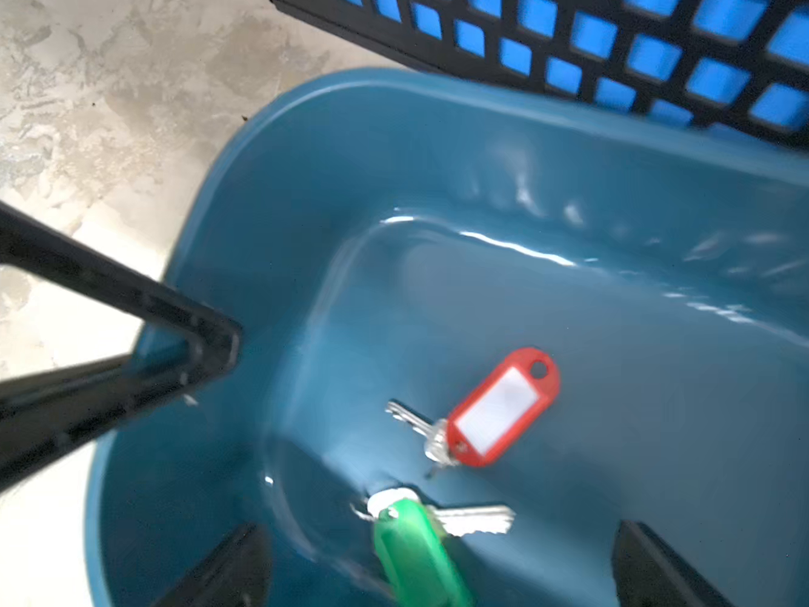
is the red plastic tag at [517, 392] down or up from the green plastic tag at [436, 604] in the photo? one word answer Up.
Given a 50 millimetres finger opening, is the red plastic tag at [517, 392] narrow enough? Return a boolean. True
